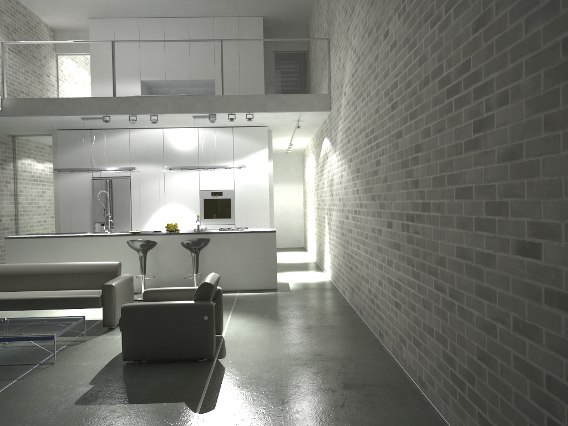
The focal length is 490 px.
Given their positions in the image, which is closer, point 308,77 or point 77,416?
point 77,416

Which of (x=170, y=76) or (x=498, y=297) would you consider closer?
(x=498, y=297)

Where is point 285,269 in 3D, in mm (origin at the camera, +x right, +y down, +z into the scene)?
(42, 1217, 10532)

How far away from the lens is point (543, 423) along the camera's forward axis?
6.68 ft

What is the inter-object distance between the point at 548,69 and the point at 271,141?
28.9 ft

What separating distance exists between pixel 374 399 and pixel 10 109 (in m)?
7.75

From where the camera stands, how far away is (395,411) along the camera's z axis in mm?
3339

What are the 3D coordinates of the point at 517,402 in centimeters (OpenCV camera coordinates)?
(107, 87, 225)

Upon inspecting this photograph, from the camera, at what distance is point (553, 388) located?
196 cm

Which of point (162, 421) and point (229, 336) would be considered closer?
point (162, 421)

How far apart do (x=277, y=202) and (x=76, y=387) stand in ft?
39.3

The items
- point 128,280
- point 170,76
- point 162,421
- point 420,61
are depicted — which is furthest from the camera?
point 170,76

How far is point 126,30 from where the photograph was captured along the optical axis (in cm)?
1191

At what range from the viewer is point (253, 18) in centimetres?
1200

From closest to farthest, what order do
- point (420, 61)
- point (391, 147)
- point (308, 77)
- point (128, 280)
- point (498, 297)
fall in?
point (498, 297) → point (420, 61) → point (391, 147) → point (128, 280) → point (308, 77)

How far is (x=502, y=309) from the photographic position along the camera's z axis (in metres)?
2.38

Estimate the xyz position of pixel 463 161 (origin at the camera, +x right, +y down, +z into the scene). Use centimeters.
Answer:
(103, -29, 280)

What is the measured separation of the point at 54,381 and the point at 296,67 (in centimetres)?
1053

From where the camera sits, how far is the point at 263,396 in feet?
12.0

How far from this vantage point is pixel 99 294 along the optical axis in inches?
225

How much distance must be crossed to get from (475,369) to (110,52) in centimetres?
1161

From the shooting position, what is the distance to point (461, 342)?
290 cm

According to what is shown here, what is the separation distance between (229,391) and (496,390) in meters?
2.02
